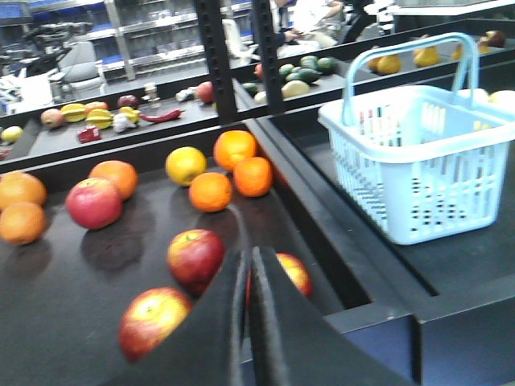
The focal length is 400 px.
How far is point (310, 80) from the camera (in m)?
1.515
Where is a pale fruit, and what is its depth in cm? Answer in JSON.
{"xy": [187, 162], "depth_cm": 83.0}
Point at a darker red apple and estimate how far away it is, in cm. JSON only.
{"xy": [195, 251], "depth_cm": 49.8}
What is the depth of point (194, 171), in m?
0.836
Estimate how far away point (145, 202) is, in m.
0.842
